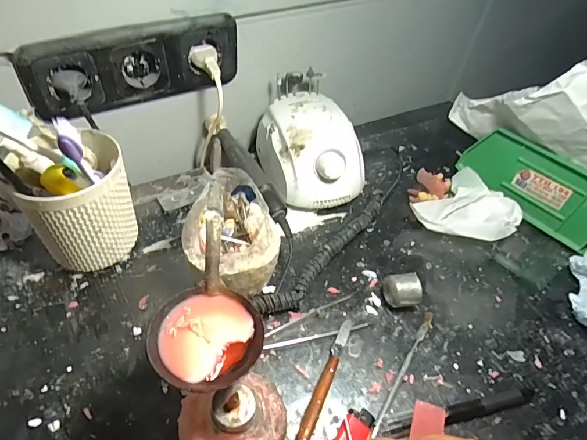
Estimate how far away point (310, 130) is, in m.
0.440
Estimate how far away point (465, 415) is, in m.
0.315
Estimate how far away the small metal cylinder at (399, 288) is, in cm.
38.6
